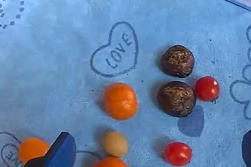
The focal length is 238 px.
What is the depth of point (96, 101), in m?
0.264
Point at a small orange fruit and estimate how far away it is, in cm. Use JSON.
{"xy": [32, 149], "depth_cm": 20.5}
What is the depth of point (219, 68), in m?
0.297
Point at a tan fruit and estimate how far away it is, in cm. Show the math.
Location: (115, 143)
Edges: (102, 141), (128, 146)
Size in pixels = √((128 - 102)² + (146 - 141)²) = 26 px
Physical size ≈ 2.6 cm
Distance = focal length · physical size / size in pixels = 238 · 2.6 / 26 = 23.8 cm
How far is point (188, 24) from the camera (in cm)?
32.3
